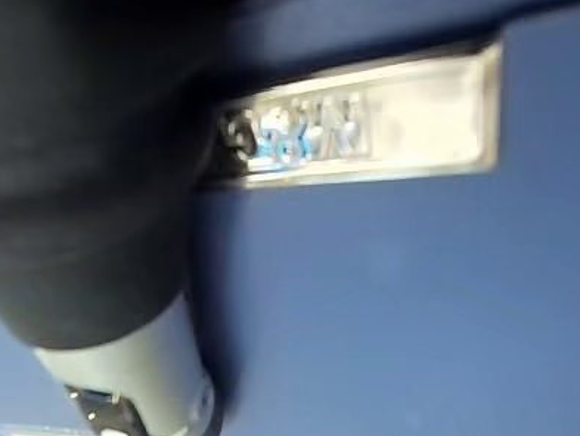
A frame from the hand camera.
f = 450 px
range to the spot at (105,377) (inches):
3
estimated depth of the spot at (329,27) (inches):
3
point-to-point distance the spot at (105,377)–the spot at (517,167) (inches):
3
distance from camera to the spot at (517,167) (inches):
3
